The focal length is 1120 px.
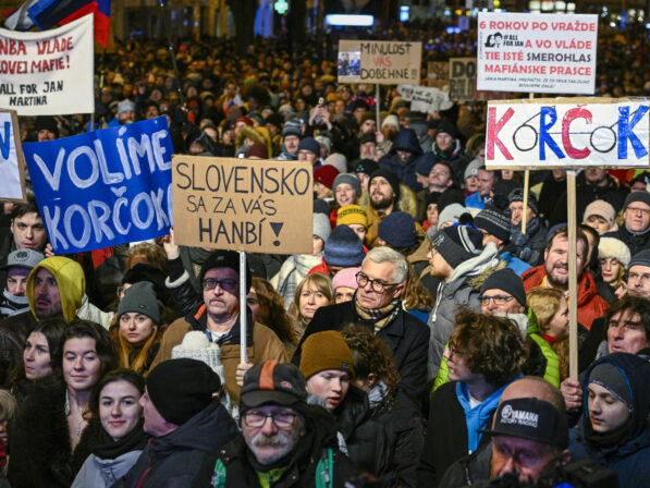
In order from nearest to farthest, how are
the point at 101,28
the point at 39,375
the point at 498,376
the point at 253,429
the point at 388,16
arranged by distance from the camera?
the point at 253,429, the point at 498,376, the point at 39,375, the point at 101,28, the point at 388,16

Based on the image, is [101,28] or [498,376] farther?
[101,28]

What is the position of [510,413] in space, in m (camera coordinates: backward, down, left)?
(-3.79, 0.57, -0.63)

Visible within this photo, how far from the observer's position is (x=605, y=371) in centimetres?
454

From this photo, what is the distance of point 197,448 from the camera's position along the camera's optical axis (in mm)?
4198

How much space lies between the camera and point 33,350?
5.58m

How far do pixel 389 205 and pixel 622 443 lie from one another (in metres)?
5.24

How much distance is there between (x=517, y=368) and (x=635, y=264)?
1835 millimetres

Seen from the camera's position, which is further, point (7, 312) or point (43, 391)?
point (7, 312)

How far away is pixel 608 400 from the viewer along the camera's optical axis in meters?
4.47

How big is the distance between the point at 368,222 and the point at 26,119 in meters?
13.1

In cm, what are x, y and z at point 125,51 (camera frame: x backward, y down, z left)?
(-4314, -737, 764)

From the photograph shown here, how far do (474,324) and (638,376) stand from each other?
711mm

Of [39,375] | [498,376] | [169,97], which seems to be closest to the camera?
[498,376]

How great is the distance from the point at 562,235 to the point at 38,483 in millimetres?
3442

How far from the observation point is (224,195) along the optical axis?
18.9ft

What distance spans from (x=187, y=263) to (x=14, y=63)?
2671 millimetres

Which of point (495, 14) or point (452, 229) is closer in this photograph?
point (452, 229)

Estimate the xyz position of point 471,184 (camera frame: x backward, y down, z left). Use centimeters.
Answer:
(-1112, -59, -146)

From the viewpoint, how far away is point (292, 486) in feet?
12.7

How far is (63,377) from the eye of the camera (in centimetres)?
530

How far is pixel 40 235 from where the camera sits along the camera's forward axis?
772cm

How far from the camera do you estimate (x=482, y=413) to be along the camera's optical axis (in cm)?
458
